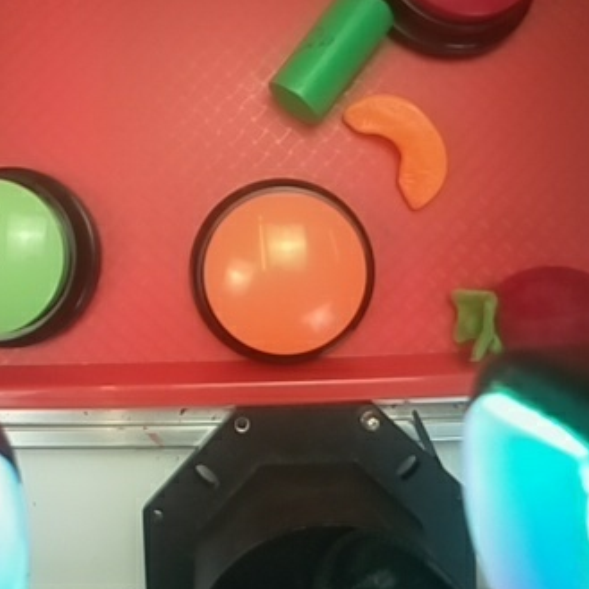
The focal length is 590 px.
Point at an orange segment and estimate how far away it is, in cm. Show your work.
Location: (403, 145)
Edge pixels: (368, 95), (439, 189)
Apparent size = √((439 − 368)² + (189 − 95)²) = 118 px
True size ≈ 5.7 cm
Depth = focal length × true size ÷ apparent size = 590 × 5.7 ÷ 118 = 28.5 cm
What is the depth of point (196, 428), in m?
0.294
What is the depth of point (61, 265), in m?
0.265
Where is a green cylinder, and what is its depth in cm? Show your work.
Location: (332, 51)
Edge pixels: (308, 34), (359, 74)
Apparent size = √((359 − 308)² + (74 − 34)²) = 65 px
True size ≈ 3.0 cm
Depth = focal length × true size ÷ apparent size = 590 × 3.0 ÷ 65 = 27.2 cm
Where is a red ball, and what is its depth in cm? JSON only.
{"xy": [559, 305], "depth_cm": 26.8}
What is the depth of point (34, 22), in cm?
30.5
